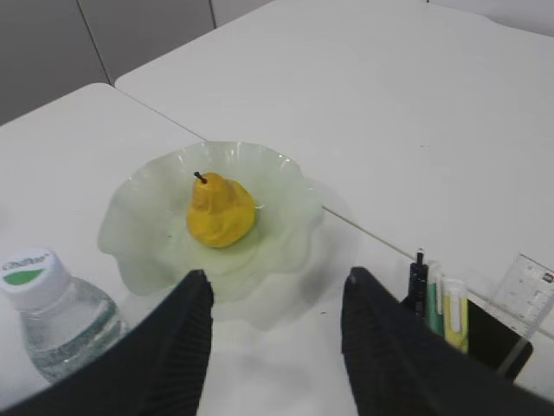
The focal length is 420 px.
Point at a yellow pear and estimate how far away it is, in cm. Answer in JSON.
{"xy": [221, 211], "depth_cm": 42.2}
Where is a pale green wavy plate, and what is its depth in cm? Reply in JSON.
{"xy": [122, 235], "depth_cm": 43.4}
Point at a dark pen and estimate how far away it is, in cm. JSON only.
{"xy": [417, 281], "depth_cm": 28.0}
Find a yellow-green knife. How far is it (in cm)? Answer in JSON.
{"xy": [454, 315], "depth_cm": 28.5}
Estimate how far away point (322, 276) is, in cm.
43.0
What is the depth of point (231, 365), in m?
0.371
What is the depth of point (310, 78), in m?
0.723
